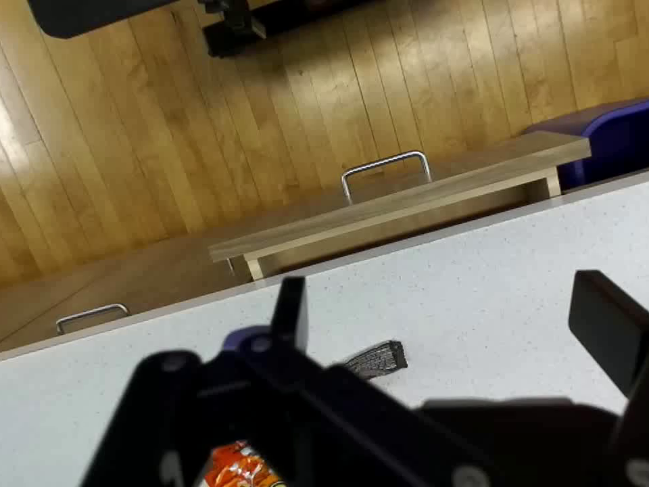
[INFO] nearer the camera, the spot at (69, 400) or the spot at (431, 19): the spot at (69, 400)
[INFO] the spot at (579, 310) camera range: 15 centimetres
[INFO] camera depth of the spot at (225, 137): 134 centimetres
[INFO] the spot at (489, 29) z distance from camera: 121 centimetres
[INFO] sensor-to-spot at (364, 118) distance: 129 centimetres
[INFO] measured depth of the spot at (553, 241): 49 centimetres
[INFO] the spot at (364, 118) to the spot at (225, 137) straight line: 37 centimetres
